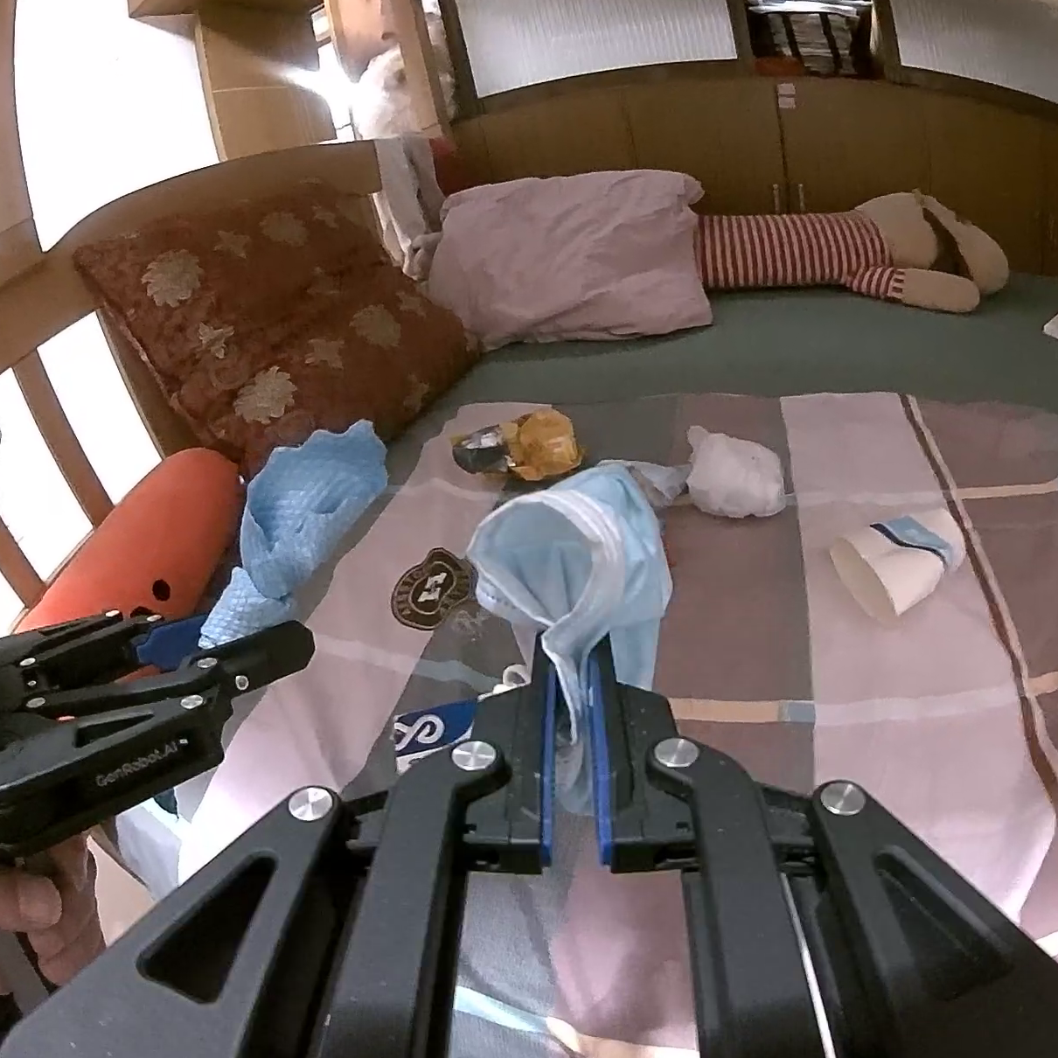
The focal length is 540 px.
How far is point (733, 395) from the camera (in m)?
0.600
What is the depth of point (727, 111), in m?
0.988
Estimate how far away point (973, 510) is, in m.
0.375
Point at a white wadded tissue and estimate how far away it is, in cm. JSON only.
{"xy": [737, 471], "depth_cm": 40.5}
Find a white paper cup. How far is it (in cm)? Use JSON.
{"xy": [899, 563], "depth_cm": 30.5}
